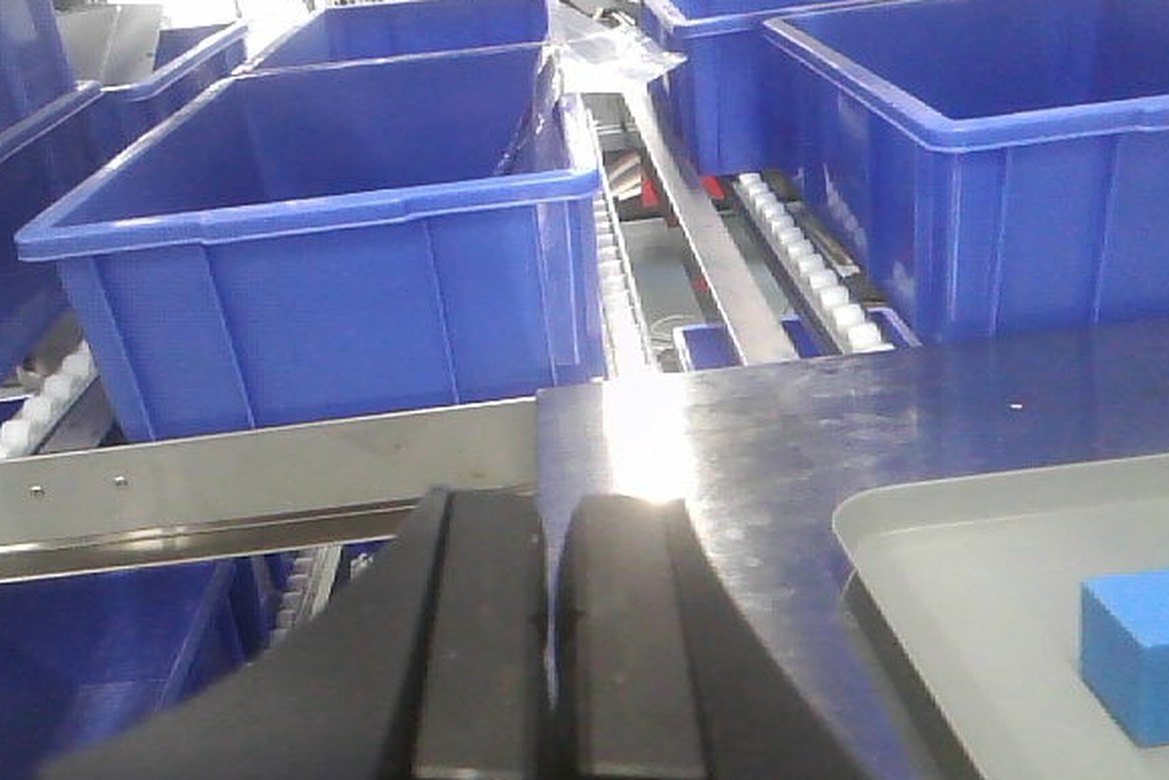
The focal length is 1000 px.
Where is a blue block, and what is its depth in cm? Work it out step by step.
Position in the image: (1141, 627)
Opposite edges: (1139, 573), (1139, 744)
Apparent size = 744 - 573 = 171 px
True size ≈ 5.0 cm
Distance = focal length × true size / apparent size = 1000 × 5.0 / 171 = 29.2 cm
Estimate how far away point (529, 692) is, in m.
0.083
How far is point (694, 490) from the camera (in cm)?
48.6
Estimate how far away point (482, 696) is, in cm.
8.1
